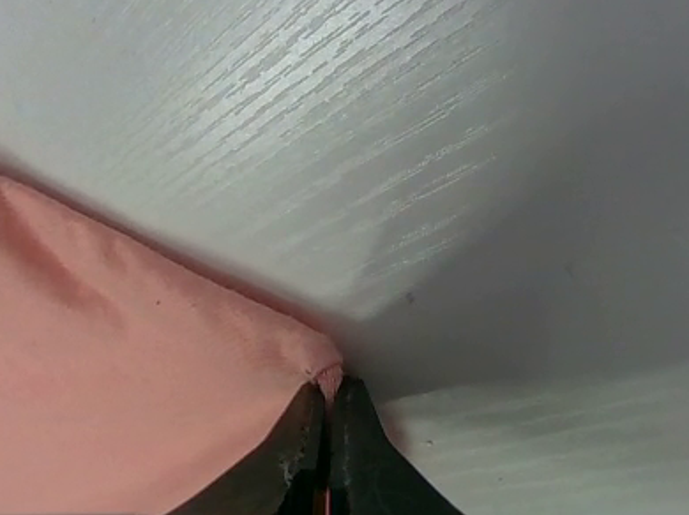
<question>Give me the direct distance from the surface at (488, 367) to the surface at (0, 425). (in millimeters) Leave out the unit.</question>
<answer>156</answer>
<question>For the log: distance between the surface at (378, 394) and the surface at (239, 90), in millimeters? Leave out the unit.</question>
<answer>67</answer>
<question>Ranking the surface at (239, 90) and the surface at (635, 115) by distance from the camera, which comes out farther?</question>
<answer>surface at (239, 90)</answer>
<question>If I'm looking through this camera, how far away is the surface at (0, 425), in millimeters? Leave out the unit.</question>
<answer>209</answer>
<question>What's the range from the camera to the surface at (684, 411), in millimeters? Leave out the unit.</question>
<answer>122</answer>
